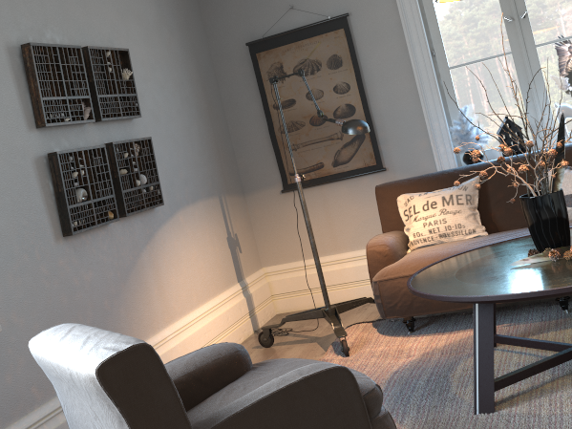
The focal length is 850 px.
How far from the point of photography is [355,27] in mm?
5934

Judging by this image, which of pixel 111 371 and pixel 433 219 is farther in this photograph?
pixel 433 219

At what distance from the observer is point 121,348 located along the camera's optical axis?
226 centimetres

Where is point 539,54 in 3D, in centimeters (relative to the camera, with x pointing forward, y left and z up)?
(565, -166, 105)

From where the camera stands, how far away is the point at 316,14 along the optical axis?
6005 millimetres

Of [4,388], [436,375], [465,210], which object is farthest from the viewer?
[465,210]

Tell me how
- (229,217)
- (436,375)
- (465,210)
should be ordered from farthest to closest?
(229,217) → (465,210) → (436,375)

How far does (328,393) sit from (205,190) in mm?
3347

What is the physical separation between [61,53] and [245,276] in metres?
2.41

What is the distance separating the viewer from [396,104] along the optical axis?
5.93 meters

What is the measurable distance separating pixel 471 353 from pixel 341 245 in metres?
2.06

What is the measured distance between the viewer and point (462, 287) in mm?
3516

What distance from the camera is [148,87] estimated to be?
17.1 feet

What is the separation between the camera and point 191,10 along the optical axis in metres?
6.10

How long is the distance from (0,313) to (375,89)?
3.30 meters

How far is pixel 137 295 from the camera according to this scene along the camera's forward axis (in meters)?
4.62

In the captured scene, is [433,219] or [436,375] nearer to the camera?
[436,375]

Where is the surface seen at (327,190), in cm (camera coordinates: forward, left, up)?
(618, -29, 18)

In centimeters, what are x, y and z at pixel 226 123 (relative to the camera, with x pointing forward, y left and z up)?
(632, 44, 68)

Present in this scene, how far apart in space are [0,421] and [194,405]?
0.96 m

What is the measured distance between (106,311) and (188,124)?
178 cm

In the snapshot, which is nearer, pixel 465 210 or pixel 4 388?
pixel 4 388

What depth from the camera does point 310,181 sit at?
243 inches
